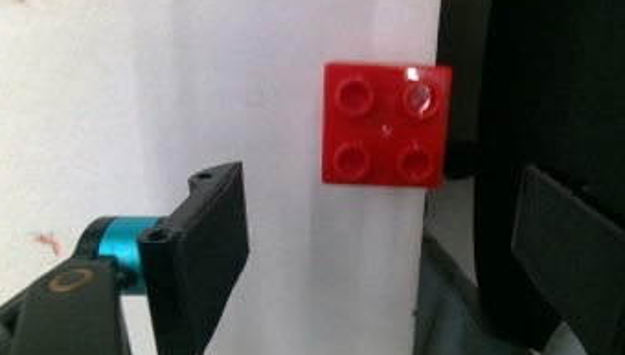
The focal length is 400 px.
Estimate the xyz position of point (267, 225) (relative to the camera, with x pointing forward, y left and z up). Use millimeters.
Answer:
(156, 17, -18)

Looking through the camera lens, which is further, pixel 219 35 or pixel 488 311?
pixel 488 311

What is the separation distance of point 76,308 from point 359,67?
0.07 metres

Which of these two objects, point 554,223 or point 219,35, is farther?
point 219,35

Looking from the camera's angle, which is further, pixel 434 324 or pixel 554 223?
pixel 434 324

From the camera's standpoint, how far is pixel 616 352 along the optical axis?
0.213 feet

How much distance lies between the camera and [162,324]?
7.3 centimetres

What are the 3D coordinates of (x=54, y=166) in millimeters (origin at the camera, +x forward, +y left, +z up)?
(162, 100, 4)

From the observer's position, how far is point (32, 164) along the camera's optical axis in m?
0.16

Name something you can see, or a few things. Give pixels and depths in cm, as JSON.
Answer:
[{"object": "brick", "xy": [386, 124], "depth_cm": 9.4}]

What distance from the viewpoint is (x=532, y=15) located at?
9.49 inches

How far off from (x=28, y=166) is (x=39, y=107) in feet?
0.08

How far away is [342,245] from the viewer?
15.4cm

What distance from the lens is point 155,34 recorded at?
0.14 m

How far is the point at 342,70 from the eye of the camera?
0.303 ft

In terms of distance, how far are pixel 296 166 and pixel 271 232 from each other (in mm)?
29

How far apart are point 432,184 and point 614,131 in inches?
7.82

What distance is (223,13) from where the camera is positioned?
5.44 inches
